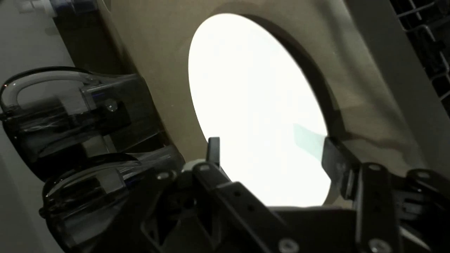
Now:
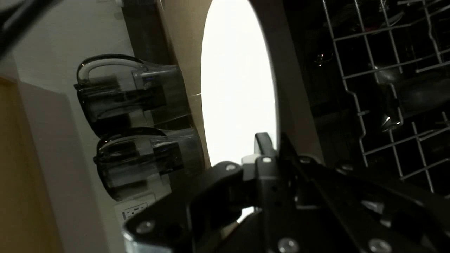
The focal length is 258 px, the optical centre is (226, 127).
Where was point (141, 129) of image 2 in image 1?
[102, 157]
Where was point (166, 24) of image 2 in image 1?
[115, 29]
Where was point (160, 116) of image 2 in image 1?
[124, 140]
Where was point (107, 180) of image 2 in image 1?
[64, 237]
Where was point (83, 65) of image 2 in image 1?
[6, 86]
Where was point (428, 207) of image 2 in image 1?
on the gripper
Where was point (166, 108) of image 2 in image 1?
[131, 128]
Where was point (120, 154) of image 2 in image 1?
[78, 198]
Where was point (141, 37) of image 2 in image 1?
[84, 52]
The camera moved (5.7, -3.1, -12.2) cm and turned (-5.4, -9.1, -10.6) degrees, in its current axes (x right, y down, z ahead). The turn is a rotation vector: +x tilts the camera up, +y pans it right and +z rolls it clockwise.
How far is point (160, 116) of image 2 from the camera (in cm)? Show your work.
Same point in image 1: (124, 140)
Lens distortion: small
Corrected for the turn = (124, 140) rotated by (5.4, 9.1, 10.6) degrees = (170, 101)
Parallax in y = 101 − 116 = -15 px
Pixels from centre = 101 − 127 = -26 px
Depth = (focal length × move down − pixels from centre × move ahead) ÷ parallax = (258 × (-3.1) − (-26) × (-12.2)) ÷ (-15) = (-799.8 − 317.2) ÷ (-15) = -1117 ÷ (-15) = 74.5 cm
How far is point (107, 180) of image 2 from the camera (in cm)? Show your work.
Same point in image 1: (64, 237)
Lens distortion: small
Corrected for the turn = (64, 237) rotated by (5.4, 9.1, 10.6) degrees = (107, 177)
Parallax in y = 177 − 180 = -3 px, too small to triangulate
Depth by eye ≈ 61.7 cm
